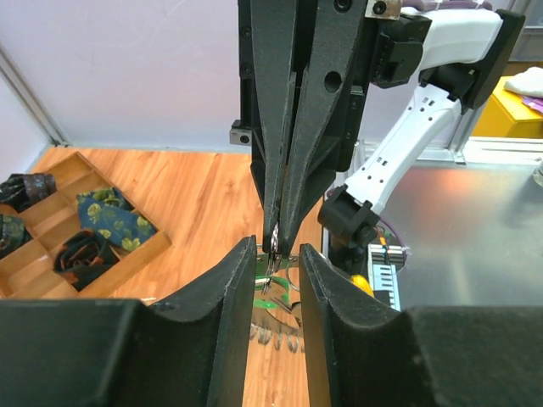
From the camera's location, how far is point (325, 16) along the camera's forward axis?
143 mm

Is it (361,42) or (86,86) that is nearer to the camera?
(361,42)

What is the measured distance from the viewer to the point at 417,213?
2.178 ft

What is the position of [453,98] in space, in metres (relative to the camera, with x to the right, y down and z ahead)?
(0.242, -0.148, 0.449)

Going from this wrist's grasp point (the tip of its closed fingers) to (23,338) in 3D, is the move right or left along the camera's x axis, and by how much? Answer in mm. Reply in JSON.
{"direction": "left", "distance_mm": 24}

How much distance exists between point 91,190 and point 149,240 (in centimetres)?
23.1

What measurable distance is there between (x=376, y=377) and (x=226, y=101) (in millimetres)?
775

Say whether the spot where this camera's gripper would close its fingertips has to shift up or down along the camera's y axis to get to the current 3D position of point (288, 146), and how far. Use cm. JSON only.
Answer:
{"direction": "up", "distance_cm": 4.6}

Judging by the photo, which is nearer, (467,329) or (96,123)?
(467,329)

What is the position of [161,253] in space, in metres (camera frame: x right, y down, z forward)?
(-0.220, 0.089, 0.631)

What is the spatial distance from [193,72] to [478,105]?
549 mm

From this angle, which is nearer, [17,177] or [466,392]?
[466,392]

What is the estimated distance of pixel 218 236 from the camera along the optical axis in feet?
2.140

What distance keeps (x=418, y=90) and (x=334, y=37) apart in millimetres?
385

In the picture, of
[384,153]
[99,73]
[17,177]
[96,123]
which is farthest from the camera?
[96,123]

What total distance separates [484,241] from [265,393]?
47.5cm

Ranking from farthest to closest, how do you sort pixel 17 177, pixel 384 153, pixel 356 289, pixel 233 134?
pixel 17 177 → pixel 384 153 → pixel 233 134 → pixel 356 289

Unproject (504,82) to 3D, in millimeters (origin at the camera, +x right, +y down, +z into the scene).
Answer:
(774, -422, 1114)

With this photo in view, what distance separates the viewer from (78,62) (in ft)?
2.361

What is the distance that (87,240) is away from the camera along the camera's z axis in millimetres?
581

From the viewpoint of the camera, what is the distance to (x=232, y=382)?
8.2 centimetres

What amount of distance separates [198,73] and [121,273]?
439mm

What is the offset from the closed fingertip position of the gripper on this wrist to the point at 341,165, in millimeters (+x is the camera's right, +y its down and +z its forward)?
(41, -44, 55)

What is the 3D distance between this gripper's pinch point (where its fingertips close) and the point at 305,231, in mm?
504

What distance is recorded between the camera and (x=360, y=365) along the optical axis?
1.91 inches

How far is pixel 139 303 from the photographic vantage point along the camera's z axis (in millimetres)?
36

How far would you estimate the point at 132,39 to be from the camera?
26.30 inches
